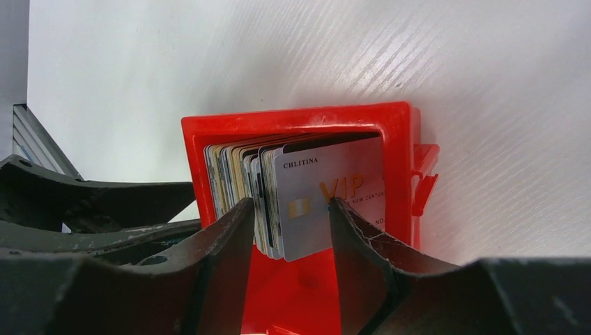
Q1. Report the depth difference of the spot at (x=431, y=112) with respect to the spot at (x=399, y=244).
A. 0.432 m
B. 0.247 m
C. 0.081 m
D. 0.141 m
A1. C

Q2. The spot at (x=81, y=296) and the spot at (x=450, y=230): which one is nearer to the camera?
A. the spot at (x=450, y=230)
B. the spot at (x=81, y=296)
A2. B

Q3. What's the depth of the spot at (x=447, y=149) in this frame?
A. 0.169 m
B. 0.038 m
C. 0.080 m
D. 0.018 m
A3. A

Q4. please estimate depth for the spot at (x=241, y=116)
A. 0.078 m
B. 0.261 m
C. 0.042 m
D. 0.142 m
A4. D

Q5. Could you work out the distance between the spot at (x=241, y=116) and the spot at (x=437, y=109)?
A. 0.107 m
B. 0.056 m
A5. A

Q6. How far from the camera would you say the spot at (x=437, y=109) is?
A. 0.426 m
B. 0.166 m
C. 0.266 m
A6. B

